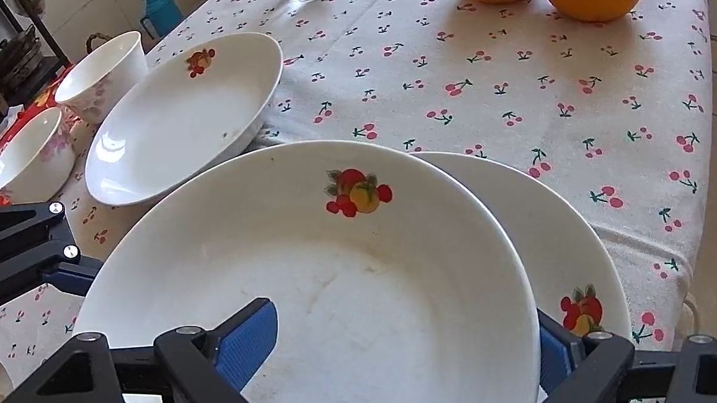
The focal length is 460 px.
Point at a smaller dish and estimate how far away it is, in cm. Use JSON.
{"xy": [33, 167], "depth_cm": 31.6}
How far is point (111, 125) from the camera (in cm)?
34.3
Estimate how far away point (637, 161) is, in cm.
22.8
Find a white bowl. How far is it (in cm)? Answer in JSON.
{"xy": [195, 113], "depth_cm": 36.8}
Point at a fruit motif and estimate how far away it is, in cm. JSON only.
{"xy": [353, 192], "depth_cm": 17.4}
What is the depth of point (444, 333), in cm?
14.4
